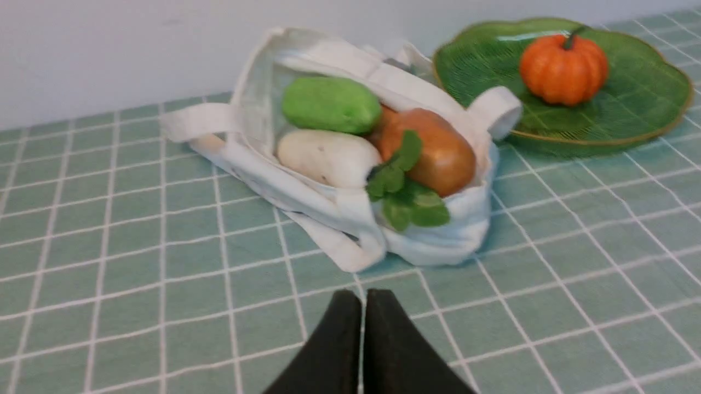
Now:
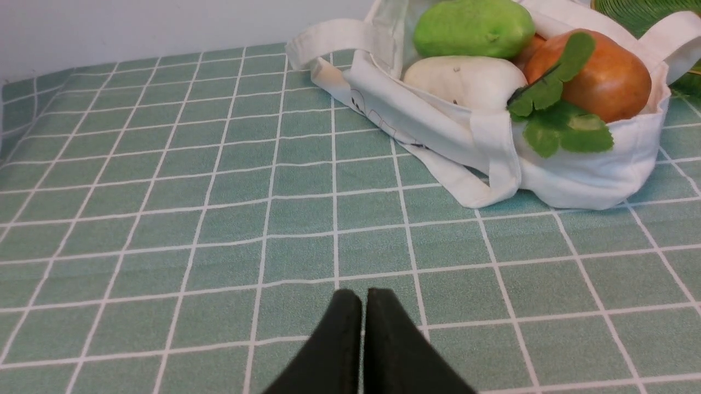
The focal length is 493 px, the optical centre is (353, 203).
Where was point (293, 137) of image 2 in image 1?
[179, 211]
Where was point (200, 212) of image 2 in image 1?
[94, 304]
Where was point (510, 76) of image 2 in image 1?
[366, 155]
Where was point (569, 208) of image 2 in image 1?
[429, 265]
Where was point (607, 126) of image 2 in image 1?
[443, 201]
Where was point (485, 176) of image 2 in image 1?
[359, 241]
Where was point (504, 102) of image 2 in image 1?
[363, 180]
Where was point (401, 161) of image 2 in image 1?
[285, 229]
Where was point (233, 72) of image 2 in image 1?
[108, 141]
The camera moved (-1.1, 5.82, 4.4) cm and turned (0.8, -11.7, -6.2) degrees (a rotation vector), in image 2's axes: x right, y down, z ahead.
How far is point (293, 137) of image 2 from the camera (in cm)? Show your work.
Match in image 1: (179, 211)
Lens distortion: small
With the camera's turn undone = (179, 211) rotated by (-0.8, 11.7, 6.2) degrees = (286, 205)
Disparity in y = 205 - 137 = 68 px
Pixels from centre = 205 - 203 = 2 px
Depth = (focal length * move down - pixels from centre * move ahead) / disparity = (493 * 5.82 - 2 * 4.4) / 68 = (2869.26 - 8.8) / 68 = 2860.46 / 68 = 42.1 cm
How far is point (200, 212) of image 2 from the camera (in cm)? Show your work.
Match in image 1: (94, 304)
Lens distortion: small
With the camera's turn undone = (94, 304) rotated by (-0.8, 11.7, 6.2) degrees = (202, 282)
Disparity in y = 282 - 212 = 70 px
Pixels from centre = 282 - 203 = 79 px
Depth = (focal length * move down - pixels from centre * move ahead) / disparity = (493 * 5.82 - 79 * 4.4) / 70 = (2869.26 - 347.6) / 70 = 2521.66 / 70 = 36.0 cm
